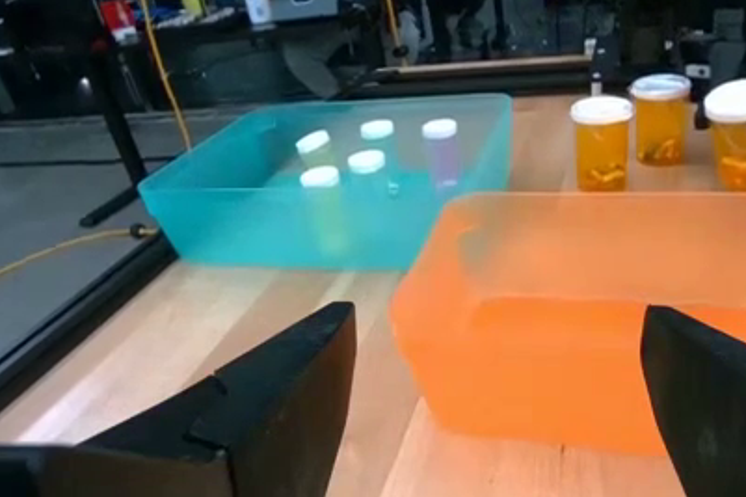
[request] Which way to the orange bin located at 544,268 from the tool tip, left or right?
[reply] Right.
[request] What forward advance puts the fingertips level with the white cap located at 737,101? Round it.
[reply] 32 centimeters.
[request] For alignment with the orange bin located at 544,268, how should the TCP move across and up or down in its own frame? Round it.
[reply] Right by 5 centimeters and down by 9 centimeters.
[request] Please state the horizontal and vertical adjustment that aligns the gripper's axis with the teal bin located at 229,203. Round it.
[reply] Left by 17 centimeters and down by 7 centimeters.
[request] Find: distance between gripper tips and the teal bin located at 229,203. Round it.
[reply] 36 centimeters.
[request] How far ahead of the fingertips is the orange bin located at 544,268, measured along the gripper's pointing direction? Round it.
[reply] 25 centimeters.
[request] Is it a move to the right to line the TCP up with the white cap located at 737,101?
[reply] Yes.
